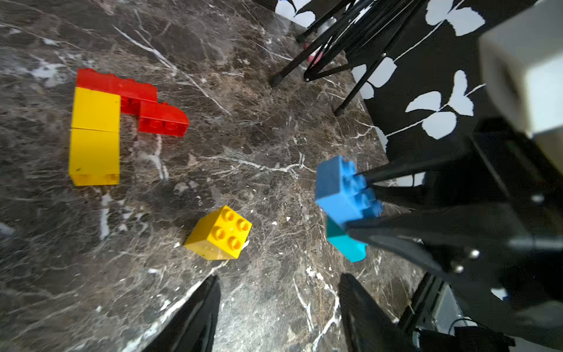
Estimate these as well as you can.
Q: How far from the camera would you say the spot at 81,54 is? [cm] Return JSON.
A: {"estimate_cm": 21.3}
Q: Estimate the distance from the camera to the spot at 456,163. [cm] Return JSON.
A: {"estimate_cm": 12.6}
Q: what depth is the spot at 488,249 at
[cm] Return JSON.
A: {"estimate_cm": 9.5}
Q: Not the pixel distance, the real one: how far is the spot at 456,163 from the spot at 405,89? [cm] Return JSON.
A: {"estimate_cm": 64.3}
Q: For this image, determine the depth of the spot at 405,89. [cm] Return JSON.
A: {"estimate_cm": 63.9}
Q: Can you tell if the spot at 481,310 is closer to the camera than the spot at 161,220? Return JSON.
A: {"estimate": false}
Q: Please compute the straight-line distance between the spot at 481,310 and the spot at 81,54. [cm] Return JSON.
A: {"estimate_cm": 99.3}
